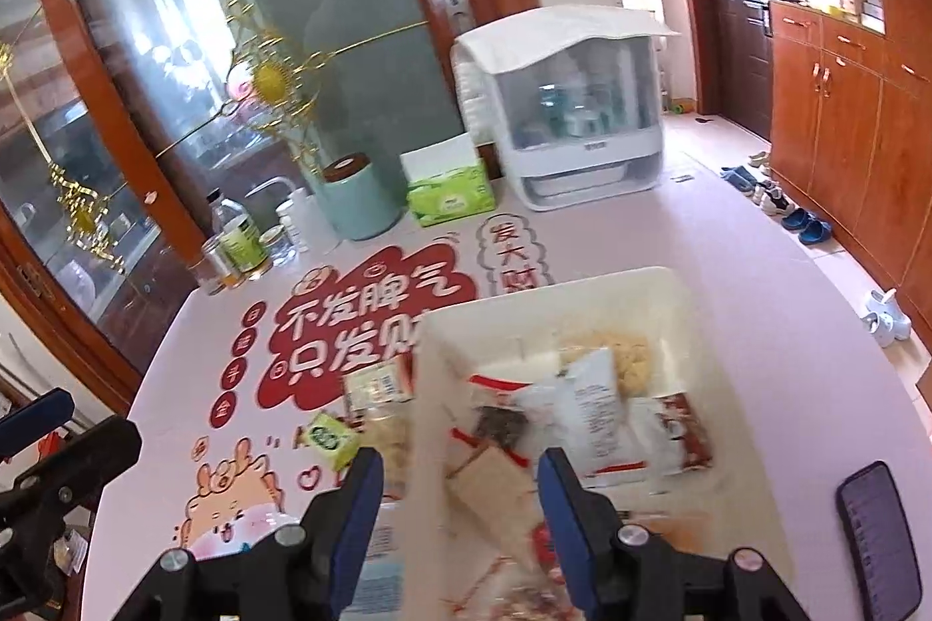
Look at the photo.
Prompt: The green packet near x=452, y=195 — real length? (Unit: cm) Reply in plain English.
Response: In real life, the green packet near x=452, y=195 is about 13.1 cm long.

